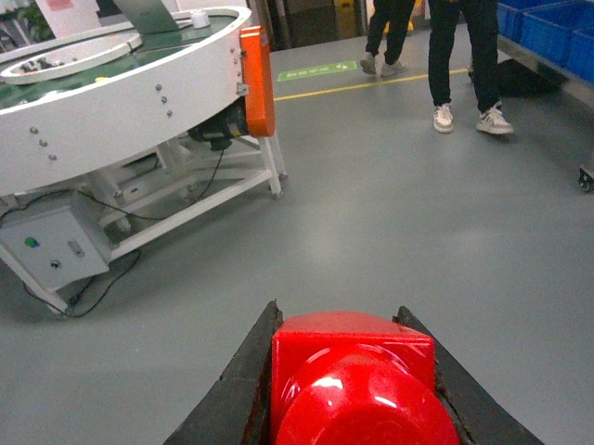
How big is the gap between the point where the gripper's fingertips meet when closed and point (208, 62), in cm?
144.9

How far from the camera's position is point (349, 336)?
72 millimetres

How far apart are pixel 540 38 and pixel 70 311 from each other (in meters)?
2.622

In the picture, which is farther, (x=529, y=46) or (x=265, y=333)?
(x=529, y=46)

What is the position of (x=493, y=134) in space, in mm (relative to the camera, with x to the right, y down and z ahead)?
(1123, -571, 2174)

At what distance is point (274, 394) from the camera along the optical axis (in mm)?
89

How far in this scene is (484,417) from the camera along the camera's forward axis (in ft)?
0.213

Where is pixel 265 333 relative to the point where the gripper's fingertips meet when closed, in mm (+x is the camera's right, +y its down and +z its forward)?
(-16, -2, -26)

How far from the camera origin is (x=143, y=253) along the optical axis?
1.867 m

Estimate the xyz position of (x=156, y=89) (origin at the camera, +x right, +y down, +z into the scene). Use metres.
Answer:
(-0.481, -0.471, 1.223)

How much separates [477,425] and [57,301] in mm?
1849

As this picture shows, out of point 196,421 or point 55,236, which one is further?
point 55,236

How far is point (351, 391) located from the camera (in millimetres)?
62

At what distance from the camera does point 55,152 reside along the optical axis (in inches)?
45.29

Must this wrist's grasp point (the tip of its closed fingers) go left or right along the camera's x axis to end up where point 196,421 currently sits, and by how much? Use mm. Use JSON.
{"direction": "left", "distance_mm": 27}

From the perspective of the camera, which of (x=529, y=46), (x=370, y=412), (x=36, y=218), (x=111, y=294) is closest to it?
(x=370, y=412)

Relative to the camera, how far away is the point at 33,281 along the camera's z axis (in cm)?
145.8

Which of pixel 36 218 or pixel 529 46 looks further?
pixel 529 46

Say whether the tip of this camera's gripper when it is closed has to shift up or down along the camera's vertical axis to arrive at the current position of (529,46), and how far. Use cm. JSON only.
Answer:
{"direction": "up", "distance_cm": 103.1}

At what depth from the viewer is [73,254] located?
56.80 inches

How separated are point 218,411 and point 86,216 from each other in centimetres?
164.9

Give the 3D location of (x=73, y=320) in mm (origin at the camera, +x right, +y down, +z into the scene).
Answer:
(-978, 380, 1590)

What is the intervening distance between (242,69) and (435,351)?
164.4 cm

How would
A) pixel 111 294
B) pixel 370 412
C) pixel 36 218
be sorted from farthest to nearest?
pixel 111 294 > pixel 36 218 > pixel 370 412

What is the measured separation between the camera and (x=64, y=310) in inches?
62.60

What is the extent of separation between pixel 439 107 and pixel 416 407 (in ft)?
8.423

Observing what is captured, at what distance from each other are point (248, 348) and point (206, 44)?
148.4cm
